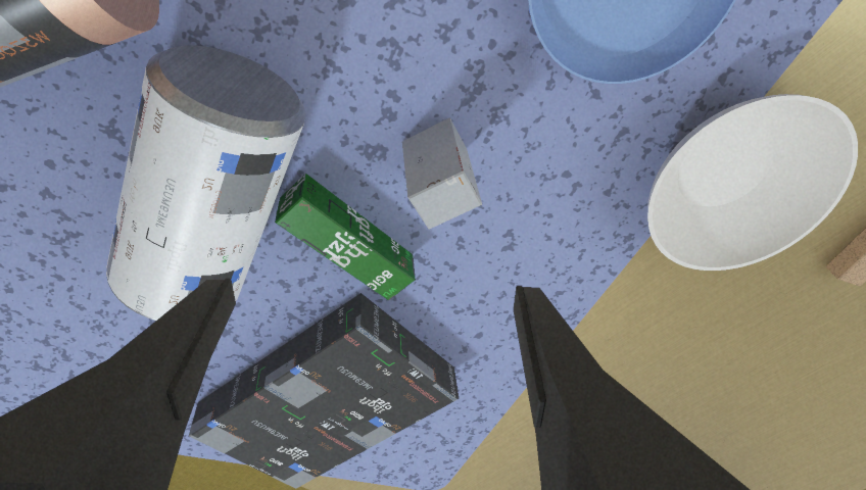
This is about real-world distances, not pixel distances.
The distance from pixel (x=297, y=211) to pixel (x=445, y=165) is 3.3 inches.
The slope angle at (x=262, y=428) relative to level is 0 degrees.
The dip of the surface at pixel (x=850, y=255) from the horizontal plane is 90 degrees.
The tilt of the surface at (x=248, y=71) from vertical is 0 degrees.
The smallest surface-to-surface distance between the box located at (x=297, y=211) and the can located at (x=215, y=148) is 0.2 inches.
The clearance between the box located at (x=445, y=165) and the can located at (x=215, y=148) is 2.1 inches.
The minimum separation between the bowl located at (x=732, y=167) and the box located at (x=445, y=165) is 3.8 inches.
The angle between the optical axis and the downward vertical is 39 degrees.
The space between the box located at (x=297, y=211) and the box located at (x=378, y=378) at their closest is 0.9 inches.
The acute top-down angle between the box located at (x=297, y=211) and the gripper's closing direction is 46 degrees.
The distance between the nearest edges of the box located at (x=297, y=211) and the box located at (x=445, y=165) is 1.7 inches.
